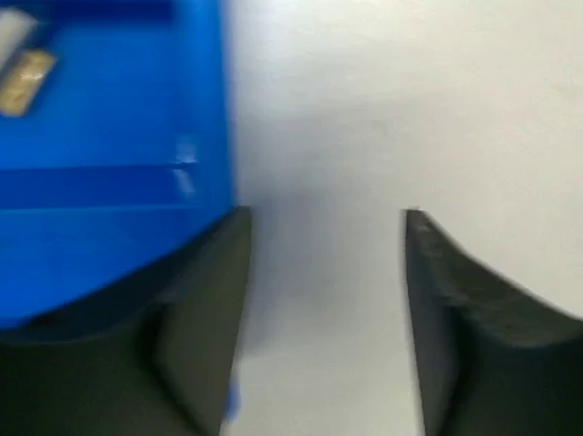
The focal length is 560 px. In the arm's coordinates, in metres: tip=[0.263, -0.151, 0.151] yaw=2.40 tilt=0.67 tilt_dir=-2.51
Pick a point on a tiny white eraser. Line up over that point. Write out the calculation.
Tiny white eraser: pixel (4, 31)
Spot straight below the gripper: (297, 129)
Error right in the image ≈ -0.119 m
Error up in the image ≈ 0.050 m
Image right, in the arm's axes = (cos(yaw), sin(yaw)) = (cos(2.40), sin(2.40)) = (-0.737, 0.675)
Image up, in the arm's axes = (-sin(yaw), cos(yaw)) = (-0.675, -0.737)
Move = error right × image right + error up × image up = -0.119 × (-0.737, 0.675) + 0.050 × (-0.675, -0.737) = (0.054, -0.117) m
New position = tip + move = (0.263, -0.151) + (0.054, -0.117) = (0.317, -0.268) m
Distance to move = √(0.054² + (-0.117)²) = 0.129 m
Lined up before moving (within 0.02 m)? 0.129 ≥ 0.02, so no
